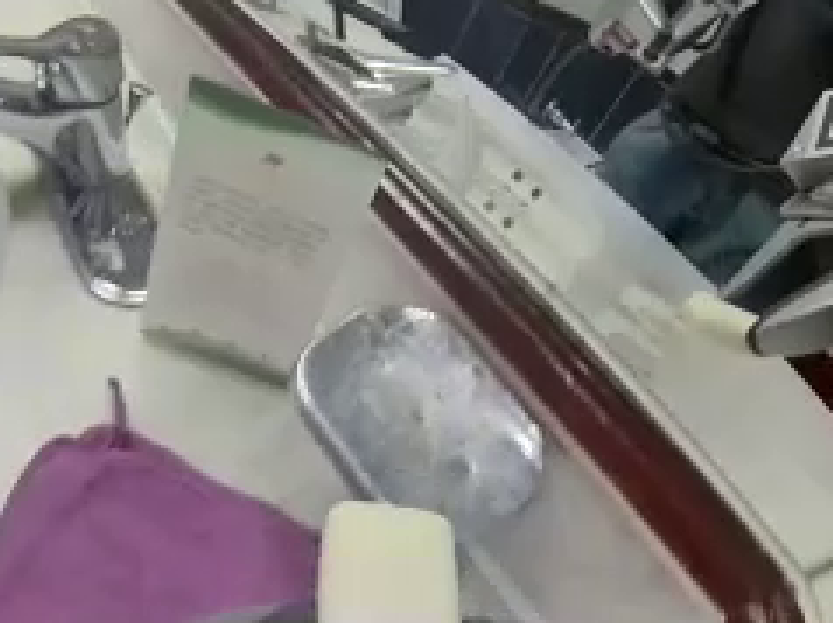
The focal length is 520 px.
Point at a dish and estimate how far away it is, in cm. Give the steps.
Position in the image: (418, 411)
Endpoints: (334, 329), (503, 520)
Span in the image = √((503 − 334)² + (520 − 329)²) = 255 px
True span ≈ 10.5 cm
Distance from the camera = focal length × true span / span in the image = 520 × 10.5 / 255 = 21.4 cm
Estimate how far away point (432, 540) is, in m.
0.12
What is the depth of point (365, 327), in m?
0.23
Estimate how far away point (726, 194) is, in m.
0.69
